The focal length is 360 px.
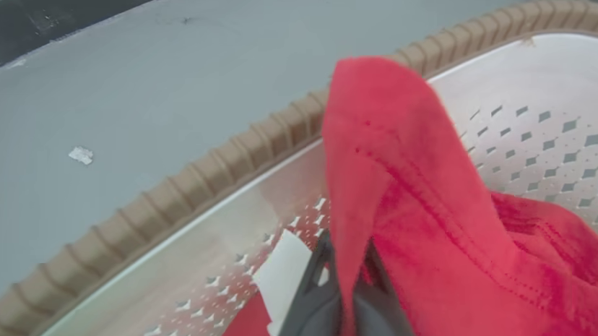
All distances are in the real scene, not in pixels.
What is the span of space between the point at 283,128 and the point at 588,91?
0.125 metres

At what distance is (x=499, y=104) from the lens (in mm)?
148

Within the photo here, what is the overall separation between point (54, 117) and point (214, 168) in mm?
243

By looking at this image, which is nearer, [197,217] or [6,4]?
[197,217]

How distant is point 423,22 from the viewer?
0.354 meters

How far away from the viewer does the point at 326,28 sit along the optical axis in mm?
343

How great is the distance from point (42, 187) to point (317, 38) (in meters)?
0.242

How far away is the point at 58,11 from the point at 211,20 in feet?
0.378

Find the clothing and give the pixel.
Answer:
[409,177]

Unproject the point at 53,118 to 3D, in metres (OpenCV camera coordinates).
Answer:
(-0.178, -0.036, 0.287)

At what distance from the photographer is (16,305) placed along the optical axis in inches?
3.38

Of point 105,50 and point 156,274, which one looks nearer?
point 156,274

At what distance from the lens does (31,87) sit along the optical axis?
299mm

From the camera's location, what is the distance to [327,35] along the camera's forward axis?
1.110 feet

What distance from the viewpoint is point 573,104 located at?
0.449 feet

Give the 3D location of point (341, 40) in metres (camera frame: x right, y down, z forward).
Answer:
(0.040, -0.118, 0.336)

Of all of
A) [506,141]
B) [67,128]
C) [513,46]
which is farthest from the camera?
[67,128]

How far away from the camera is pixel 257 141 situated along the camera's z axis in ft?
0.353
